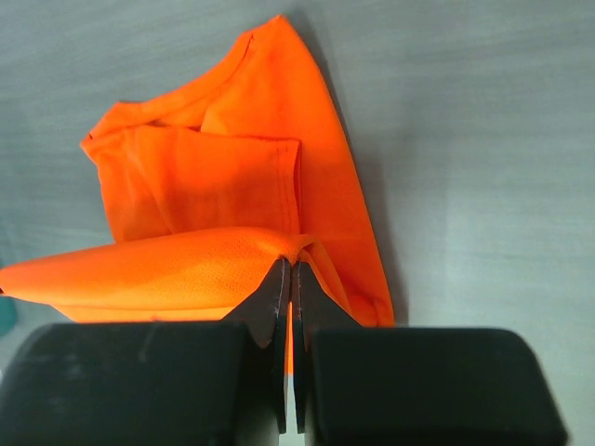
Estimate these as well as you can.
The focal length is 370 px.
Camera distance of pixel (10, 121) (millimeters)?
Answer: 370 mm
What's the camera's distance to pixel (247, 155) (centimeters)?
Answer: 24.4 cm
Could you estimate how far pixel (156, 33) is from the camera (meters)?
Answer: 0.254 m
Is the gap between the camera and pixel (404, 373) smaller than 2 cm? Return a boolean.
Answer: false
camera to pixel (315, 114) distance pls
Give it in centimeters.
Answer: 21.7 cm
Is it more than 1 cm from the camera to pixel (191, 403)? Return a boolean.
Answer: true
